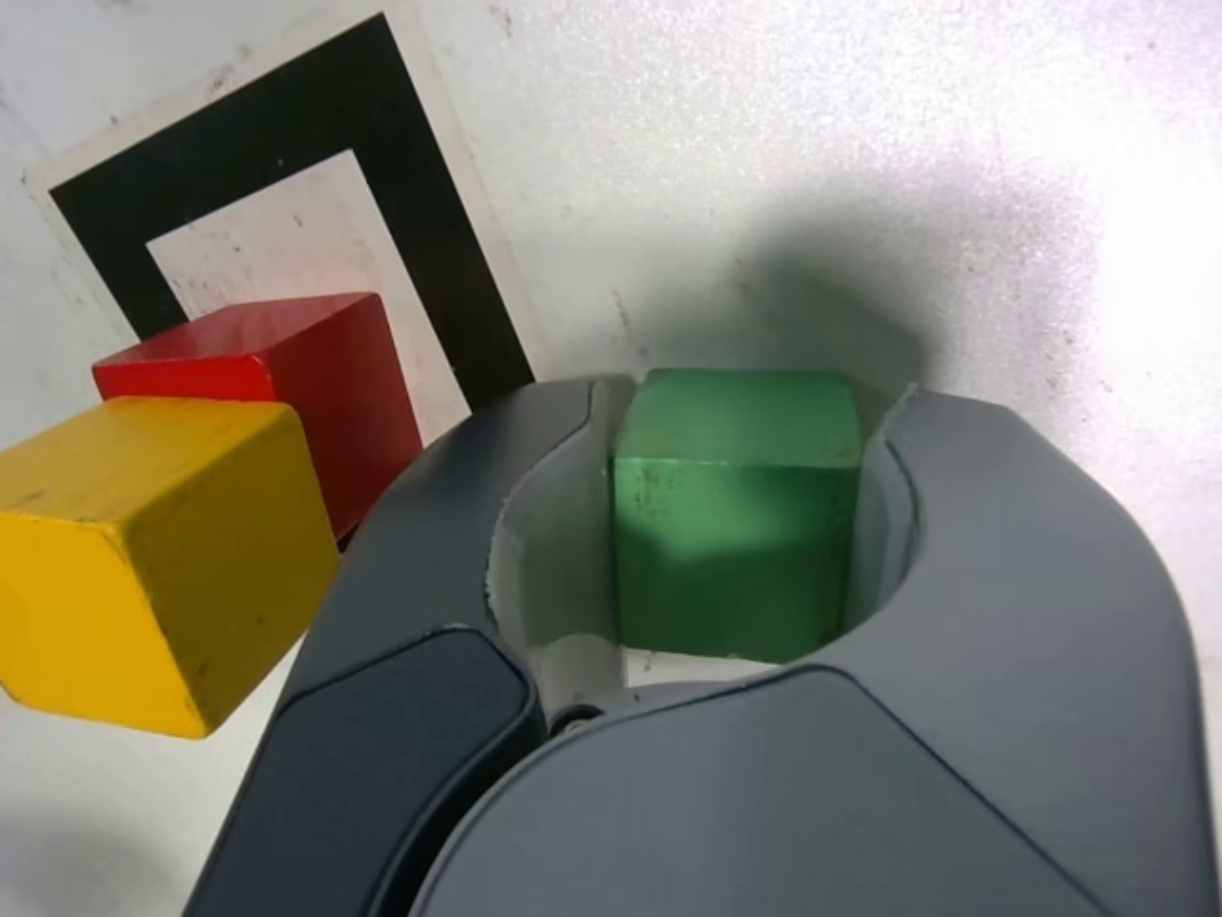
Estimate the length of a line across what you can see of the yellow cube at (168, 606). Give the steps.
True size ≈ 5.7 cm
Endpoints: (168, 400), (168, 732)
Size in pixels = 732 − 400 = 332 px
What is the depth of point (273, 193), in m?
0.157
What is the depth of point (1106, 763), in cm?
5.3
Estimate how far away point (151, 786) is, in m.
0.287
